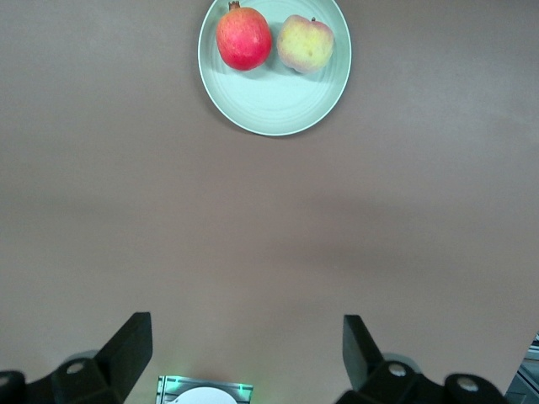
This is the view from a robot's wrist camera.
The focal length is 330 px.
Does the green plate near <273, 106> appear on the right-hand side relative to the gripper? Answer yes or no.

Yes.

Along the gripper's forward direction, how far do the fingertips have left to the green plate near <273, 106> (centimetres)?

Projected onto the approach axis, the distance from the fingertips to the green plate near <273, 106> comes to 37.0 centimetres.

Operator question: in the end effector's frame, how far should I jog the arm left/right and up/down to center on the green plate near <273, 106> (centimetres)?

To center the green plate near <273, 106> on the tool axis, the gripper moves 1.7 centimetres to the right and 17.0 centimetres up.

